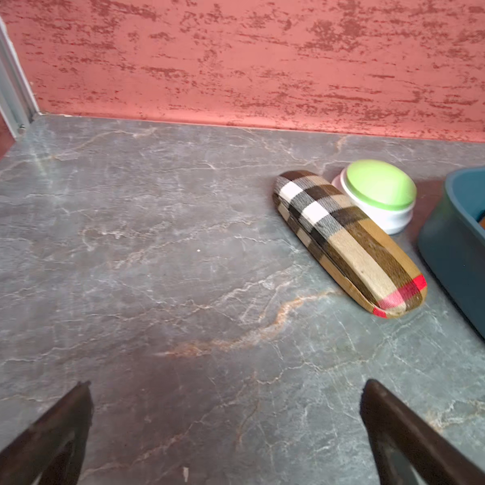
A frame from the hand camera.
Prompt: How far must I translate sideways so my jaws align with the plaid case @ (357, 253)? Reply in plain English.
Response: My estimate is 10.6 cm to the right.

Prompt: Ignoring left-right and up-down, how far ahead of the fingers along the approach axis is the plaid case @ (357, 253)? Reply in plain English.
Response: 12.6 cm more.

